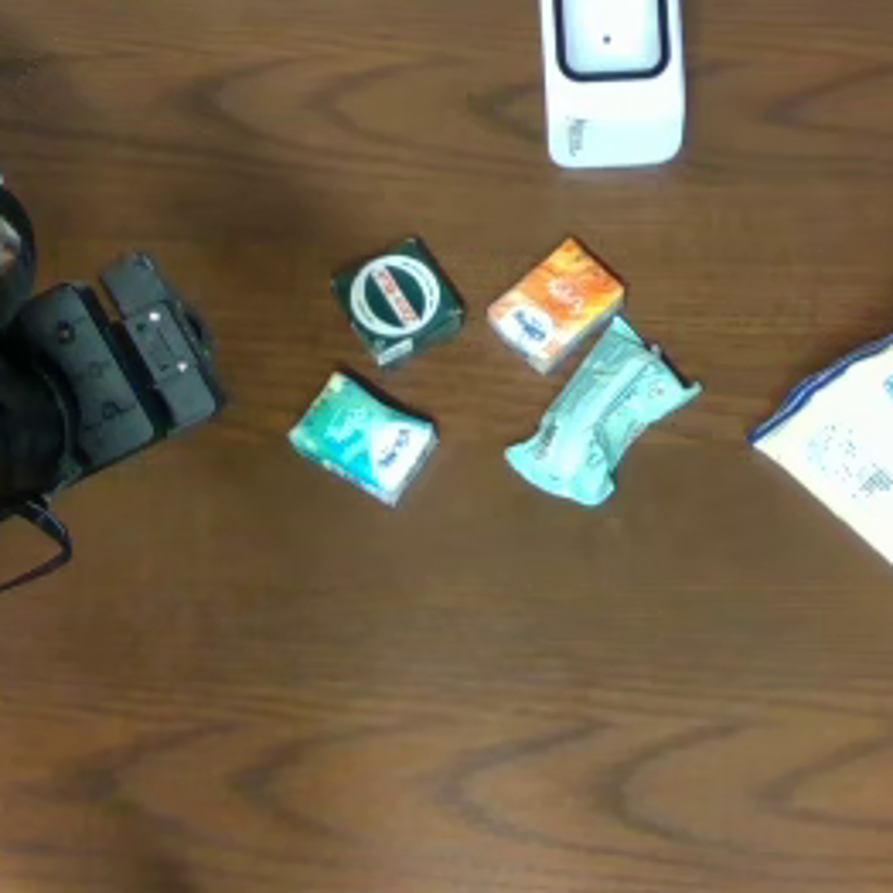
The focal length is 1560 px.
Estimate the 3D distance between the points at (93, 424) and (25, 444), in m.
0.04
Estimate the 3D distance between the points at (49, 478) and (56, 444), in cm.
2.1
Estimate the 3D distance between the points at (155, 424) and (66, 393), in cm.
3.4
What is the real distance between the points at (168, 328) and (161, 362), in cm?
1.4
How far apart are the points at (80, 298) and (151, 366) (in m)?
0.04
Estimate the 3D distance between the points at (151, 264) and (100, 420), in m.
0.06
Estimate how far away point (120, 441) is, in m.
0.58
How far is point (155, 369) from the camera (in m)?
0.59
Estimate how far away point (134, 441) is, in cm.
58.0
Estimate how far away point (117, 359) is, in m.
0.57
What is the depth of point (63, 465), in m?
0.58
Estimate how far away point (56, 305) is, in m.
0.57
